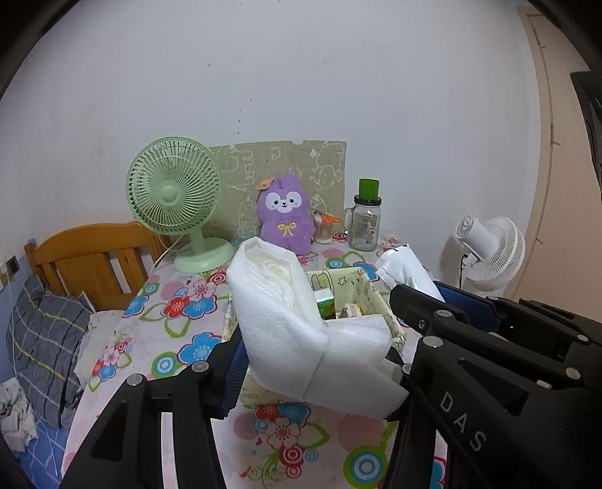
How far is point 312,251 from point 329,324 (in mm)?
539

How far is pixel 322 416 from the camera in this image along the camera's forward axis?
24.0cm

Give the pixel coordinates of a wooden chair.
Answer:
(90, 259)

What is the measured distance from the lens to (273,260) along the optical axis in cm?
9.5

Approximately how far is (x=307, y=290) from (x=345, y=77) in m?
0.690

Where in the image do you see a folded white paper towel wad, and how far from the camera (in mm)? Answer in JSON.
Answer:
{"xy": [285, 308], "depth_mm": 77}

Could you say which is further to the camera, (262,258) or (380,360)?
(262,258)

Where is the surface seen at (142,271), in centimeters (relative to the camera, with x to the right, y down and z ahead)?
(-57.4, 3.1, 68.2)

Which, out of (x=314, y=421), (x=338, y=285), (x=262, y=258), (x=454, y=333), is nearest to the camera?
(x=454, y=333)

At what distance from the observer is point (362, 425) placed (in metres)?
0.224

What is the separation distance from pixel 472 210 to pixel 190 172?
3.240ft

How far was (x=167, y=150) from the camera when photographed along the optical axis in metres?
0.355

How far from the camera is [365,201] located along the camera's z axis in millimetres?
549

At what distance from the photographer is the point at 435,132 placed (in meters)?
0.596

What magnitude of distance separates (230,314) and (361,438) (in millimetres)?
219

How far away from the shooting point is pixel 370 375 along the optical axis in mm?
65

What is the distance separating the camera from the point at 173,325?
0.369m

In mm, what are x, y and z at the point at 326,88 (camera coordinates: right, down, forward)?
(65, -489, 513)

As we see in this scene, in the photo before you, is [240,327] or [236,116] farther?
[236,116]
